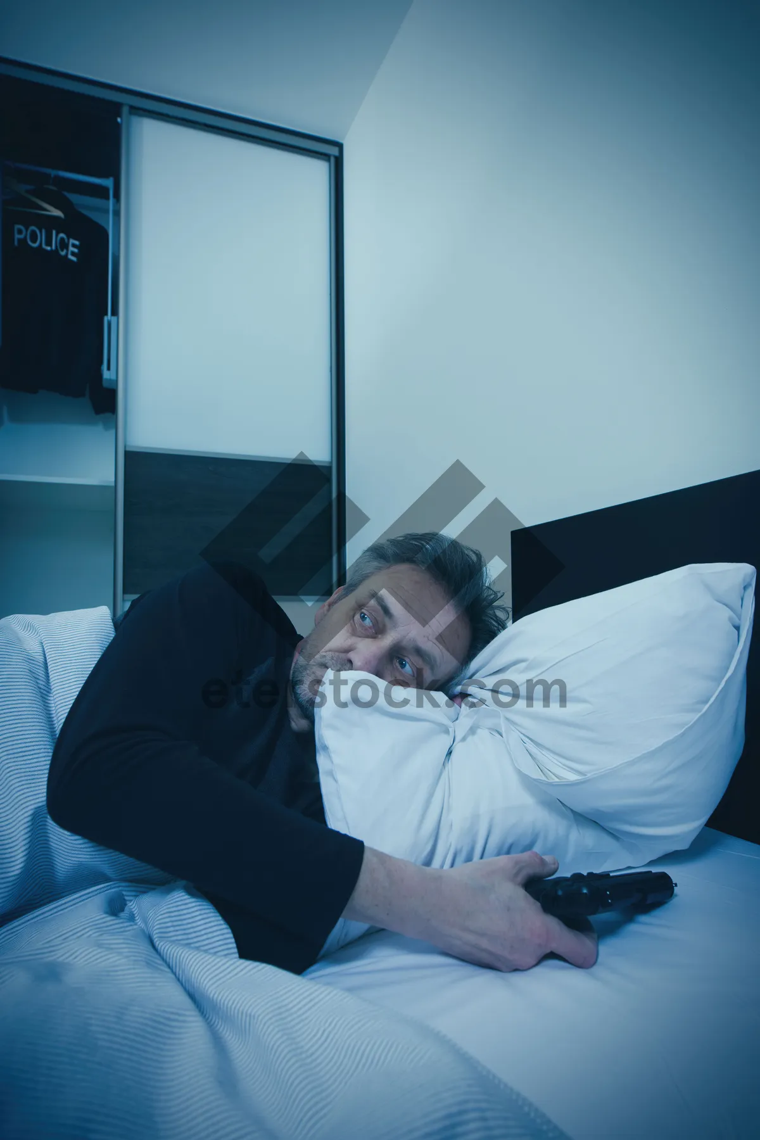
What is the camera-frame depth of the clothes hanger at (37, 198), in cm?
210.0
